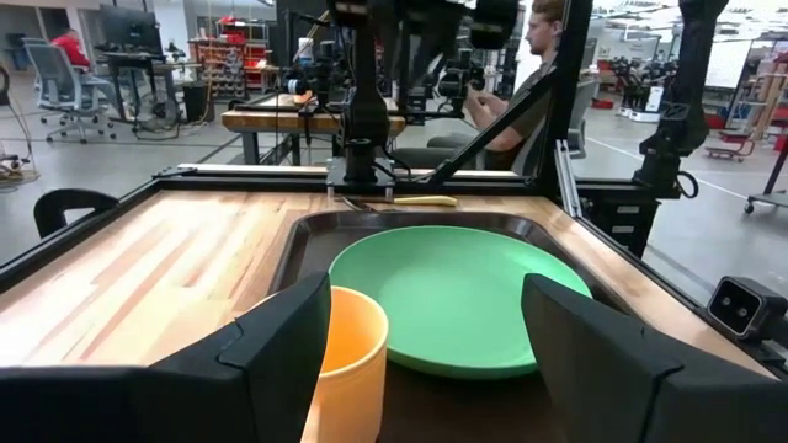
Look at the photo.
How far should you strafe to line up with the dark tray at 438,410?
[A] left: 2.1 centimetres
[B] right: 2.1 centimetres
-> B
How much should the hand move in the plane normal to the approach direction to point right at the cup at 346,410?
[A] left: 3.7 centimetres / up: 11.2 centimetres
[B] right: 3.7 centimetres / up: 11.2 centimetres
[C] right: 3.7 centimetres / down: 11.2 centimetres
[D] left: 3.7 centimetres / down: 11.2 centimetres
-> D
How far in front of the tool tip does the cup at 346,410 sit along the gripper's axis, ignoring sideways offset?
[A] 35.3 centimetres
[B] 20.6 centimetres
[C] 12.1 centimetres
[D] 7.0 centimetres
-> D
how much up/down does the arm need to go, in the tool frame, to face the dark tray at 438,410 straight on
[A] down: 17.7 centimetres
[B] up: 17.7 centimetres
-> A
